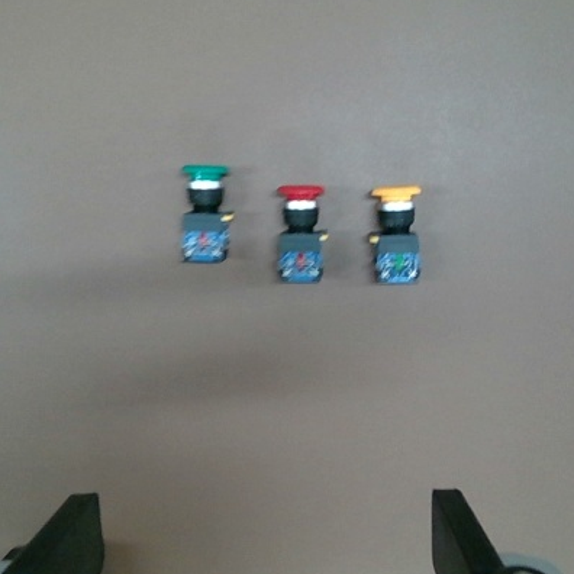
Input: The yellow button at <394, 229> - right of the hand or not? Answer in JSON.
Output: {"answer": true}
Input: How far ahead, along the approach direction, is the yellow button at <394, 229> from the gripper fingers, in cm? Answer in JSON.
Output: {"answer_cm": 30.5}
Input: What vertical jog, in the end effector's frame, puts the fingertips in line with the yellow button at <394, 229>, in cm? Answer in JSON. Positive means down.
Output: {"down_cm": -7.9}
